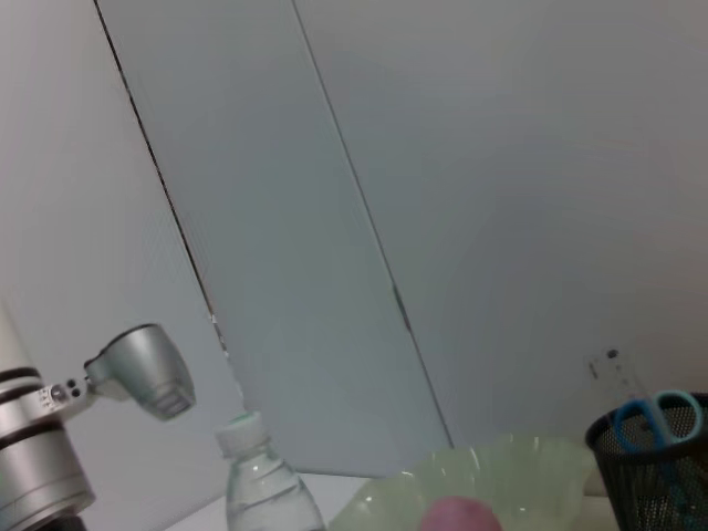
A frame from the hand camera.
### how far away is the surface at 289,402 from the camera in this shot
Report lengths in centimetres.
89.3 centimetres

### how far away is the surface at 107,92 from the camera in this shot
Report lengths in centimetres.
94.9 centimetres

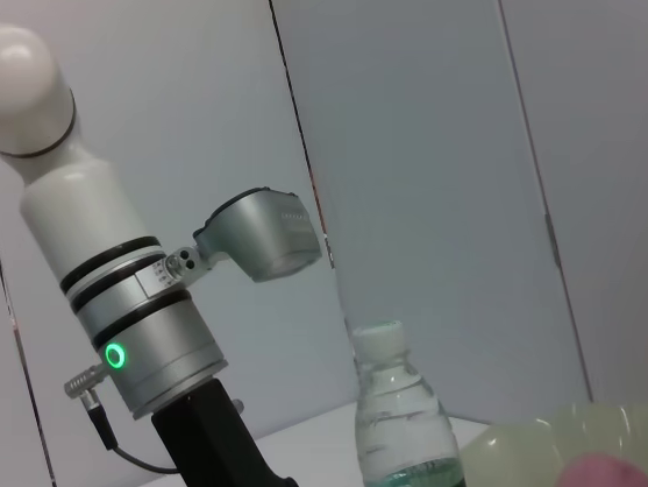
### how far away is the surface at 606,426 from the camera in this shot
Report lengths in centimetres.
56.2 centimetres

### how far away is the surface at 329,203 from the camera in this shot
Report lengths in centimetres.
94.5 centimetres

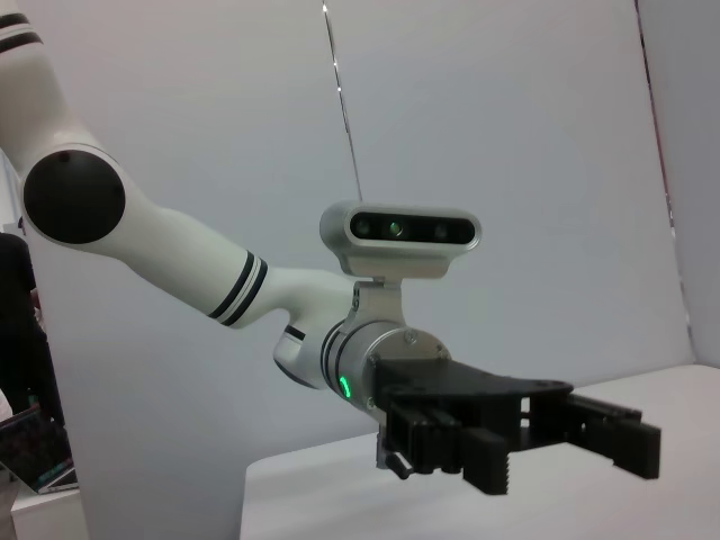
### how far away is the surface at 185,37 from the camera in this shot
Report lengths in centimetres.
83.0 centimetres

### how far away is the surface at 101,383 from the camera in this shot
Report lengths in centimetres.
82.7 centimetres

